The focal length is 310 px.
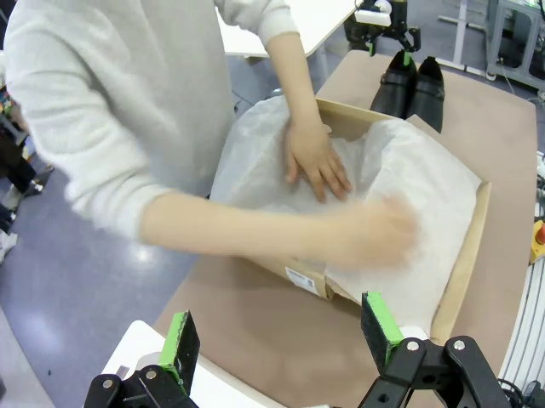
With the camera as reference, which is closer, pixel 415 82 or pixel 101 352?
pixel 415 82

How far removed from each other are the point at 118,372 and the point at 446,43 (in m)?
3.011

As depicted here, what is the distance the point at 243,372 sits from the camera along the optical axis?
46.7 cm

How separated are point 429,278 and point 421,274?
21 millimetres

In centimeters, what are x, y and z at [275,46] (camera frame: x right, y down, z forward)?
(0.5, -29.8, 51.4)

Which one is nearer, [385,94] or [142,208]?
[142,208]

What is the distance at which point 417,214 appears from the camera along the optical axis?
0.464 m

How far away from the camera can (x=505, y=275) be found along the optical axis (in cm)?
43.9

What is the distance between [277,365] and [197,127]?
457 millimetres

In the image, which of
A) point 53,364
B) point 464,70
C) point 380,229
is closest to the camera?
point 380,229

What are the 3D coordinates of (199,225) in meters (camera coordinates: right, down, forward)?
(-0.087, 0.020, 0.361)

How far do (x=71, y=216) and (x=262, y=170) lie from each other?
228.7cm

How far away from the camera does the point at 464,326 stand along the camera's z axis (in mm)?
420

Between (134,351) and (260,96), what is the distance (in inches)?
84.56

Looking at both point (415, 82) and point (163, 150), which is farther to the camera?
point (415, 82)

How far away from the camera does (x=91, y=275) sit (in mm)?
1805

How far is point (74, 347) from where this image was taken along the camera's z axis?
1.544 metres

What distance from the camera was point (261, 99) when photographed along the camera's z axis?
2.236 meters

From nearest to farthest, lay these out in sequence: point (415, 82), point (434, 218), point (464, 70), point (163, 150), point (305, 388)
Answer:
point (305, 388) → point (434, 218) → point (163, 150) → point (415, 82) → point (464, 70)

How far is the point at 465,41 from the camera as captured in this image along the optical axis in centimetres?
211.1

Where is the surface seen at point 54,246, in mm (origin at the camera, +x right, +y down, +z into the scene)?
(-1750, 298, 2035)

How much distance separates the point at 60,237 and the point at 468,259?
8.529 ft

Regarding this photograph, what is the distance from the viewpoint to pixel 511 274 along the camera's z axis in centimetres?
43.6
